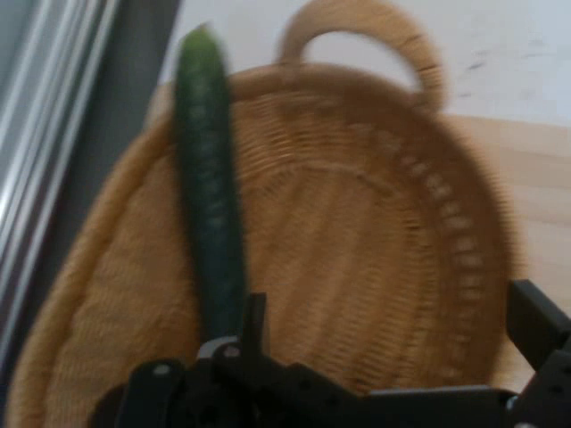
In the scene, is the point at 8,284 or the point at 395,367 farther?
the point at 8,284

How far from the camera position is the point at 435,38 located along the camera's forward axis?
414 millimetres

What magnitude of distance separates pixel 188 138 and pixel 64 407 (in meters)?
0.183

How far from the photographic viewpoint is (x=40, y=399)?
0.331 m

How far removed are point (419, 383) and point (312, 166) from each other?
162mm

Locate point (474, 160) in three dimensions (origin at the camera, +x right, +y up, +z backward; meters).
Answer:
(0.106, 0.030, -0.307)

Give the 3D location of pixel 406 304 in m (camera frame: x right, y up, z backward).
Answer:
(0.078, -0.059, -0.349)

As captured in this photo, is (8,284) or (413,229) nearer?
(413,229)

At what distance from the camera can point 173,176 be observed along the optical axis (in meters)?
0.377

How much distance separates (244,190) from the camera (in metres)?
0.387

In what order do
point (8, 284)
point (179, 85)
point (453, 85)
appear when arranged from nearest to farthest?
point (179, 85) → point (453, 85) → point (8, 284)

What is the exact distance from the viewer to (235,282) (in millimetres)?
333

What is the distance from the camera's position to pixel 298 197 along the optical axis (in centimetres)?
38.5

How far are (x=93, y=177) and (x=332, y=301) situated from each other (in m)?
0.319

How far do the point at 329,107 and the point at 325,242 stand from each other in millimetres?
93

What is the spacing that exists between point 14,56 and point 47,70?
0.031 metres

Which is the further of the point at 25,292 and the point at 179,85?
the point at 25,292

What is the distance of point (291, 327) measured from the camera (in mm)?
364

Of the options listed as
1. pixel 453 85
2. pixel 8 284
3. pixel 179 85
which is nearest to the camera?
pixel 179 85

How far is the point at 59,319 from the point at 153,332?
0.062m

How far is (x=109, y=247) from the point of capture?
0.357 m

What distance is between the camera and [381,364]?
344mm

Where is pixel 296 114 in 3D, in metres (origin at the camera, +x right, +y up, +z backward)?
(0.007, 0.068, -0.371)
